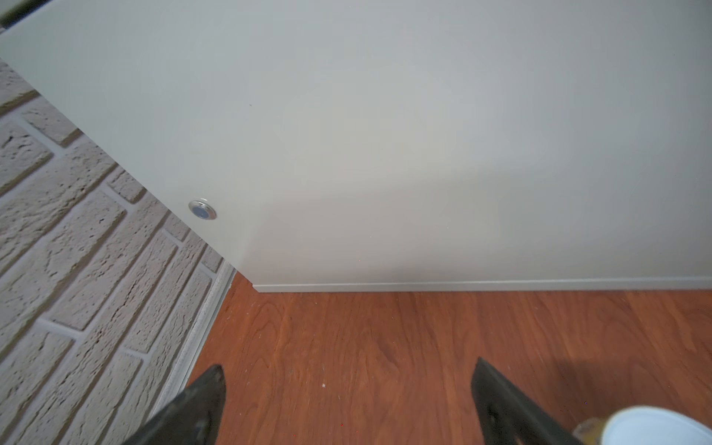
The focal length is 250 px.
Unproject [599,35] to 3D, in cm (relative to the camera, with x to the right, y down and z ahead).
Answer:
(11.5, -8.5, 11.6)

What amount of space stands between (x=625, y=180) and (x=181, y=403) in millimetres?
265

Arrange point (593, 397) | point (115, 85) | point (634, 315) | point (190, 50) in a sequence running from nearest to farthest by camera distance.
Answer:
point (190, 50) < point (115, 85) < point (593, 397) < point (634, 315)

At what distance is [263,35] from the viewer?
13.6 cm

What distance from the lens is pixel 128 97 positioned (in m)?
0.176

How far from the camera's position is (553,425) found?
64 mm

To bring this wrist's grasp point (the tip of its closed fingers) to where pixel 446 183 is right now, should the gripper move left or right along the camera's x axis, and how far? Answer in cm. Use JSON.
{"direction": "right", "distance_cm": 7.5}

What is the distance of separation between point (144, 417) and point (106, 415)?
53mm

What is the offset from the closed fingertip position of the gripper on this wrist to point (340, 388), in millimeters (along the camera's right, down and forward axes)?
(-9, 115, 190)

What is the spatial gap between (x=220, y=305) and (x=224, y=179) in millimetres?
287

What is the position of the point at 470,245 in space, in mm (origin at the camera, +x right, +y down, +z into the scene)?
(117, 12, 242)

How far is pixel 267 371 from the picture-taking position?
1.055ft

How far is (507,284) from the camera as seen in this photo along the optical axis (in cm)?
28.2

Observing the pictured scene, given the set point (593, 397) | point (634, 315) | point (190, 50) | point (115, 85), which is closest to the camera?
point (190, 50)

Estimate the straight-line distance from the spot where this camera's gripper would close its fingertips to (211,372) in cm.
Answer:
4.8

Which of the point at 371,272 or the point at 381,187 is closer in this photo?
the point at 381,187

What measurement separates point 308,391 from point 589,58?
347mm

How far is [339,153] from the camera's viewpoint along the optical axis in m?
0.185

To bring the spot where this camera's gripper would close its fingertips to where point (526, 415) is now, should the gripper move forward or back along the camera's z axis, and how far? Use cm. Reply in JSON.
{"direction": "back", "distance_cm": 2.7}

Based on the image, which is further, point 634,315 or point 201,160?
point 634,315

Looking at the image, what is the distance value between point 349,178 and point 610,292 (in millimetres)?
297

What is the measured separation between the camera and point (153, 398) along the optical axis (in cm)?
37.8

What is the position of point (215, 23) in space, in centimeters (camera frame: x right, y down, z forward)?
(-7.3, -10.5, 13.5)

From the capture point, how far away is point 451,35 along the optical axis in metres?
0.124

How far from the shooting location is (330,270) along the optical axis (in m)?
0.319

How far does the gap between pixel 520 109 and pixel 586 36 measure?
35 millimetres

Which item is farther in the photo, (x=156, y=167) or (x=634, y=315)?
(x=634, y=315)
